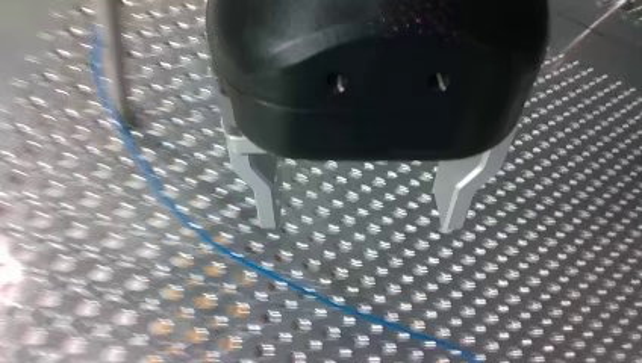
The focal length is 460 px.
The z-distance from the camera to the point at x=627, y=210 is 0.44 meters.
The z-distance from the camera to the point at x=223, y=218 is 0.30 meters.
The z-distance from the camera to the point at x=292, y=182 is 0.33 meters.
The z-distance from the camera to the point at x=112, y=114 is 0.30 meters.
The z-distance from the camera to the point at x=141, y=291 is 0.27 meters.
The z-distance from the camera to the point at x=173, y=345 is 0.26 meters.
